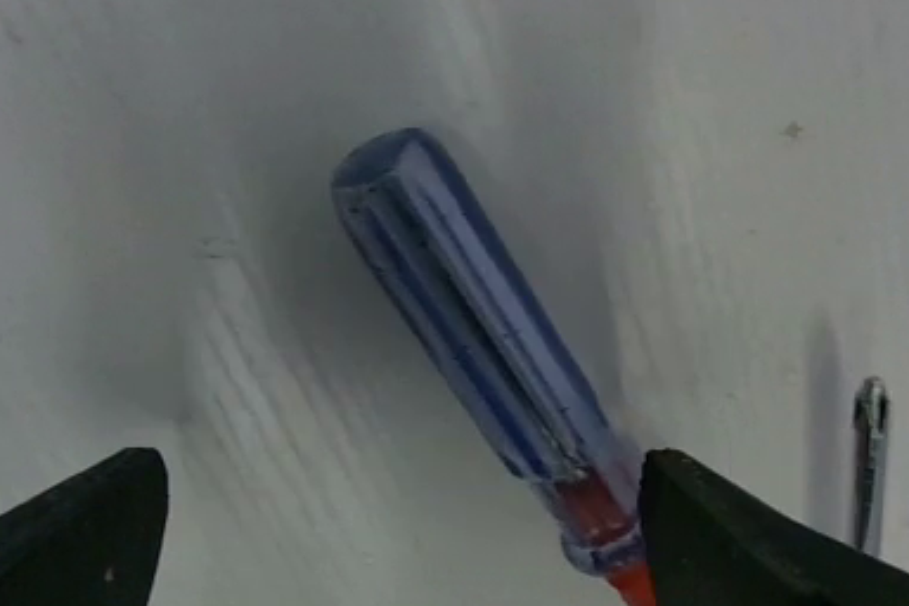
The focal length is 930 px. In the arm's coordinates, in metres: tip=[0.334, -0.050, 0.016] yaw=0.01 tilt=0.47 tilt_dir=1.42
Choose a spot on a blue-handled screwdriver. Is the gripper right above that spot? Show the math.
Blue-handled screwdriver: pixel (479, 320)
Spot straight below the gripper: (394, 420)
Gap right in the picture: about 0.013 m
Gap up in the picture: about 0.024 m
Picture right, in the arm's axes = (cos(yaw), sin(yaw)) = (cos(0.01), sin(0.01)) = (1.000, 0.010)
Picture up, in the arm's axes = (-sin(yaw), cos(yaw)) = (-0.010, 1.000)
Move = gap right * picture right + gap up * picture up = 0.013 * (1.000, 0.010) + 0.024 * (-0.010, 1.000) = (0.013, 0.024) m
Goal = tip + move = (0.334, -0.050) + (0.013, 0.024) = (0.347, -0.026) m
Length of the move = sqrt(0.013^2 + 0.024^2) = 0.027 m
Lined up (within 0.02 m)? 0.027 >= 0.02, so no
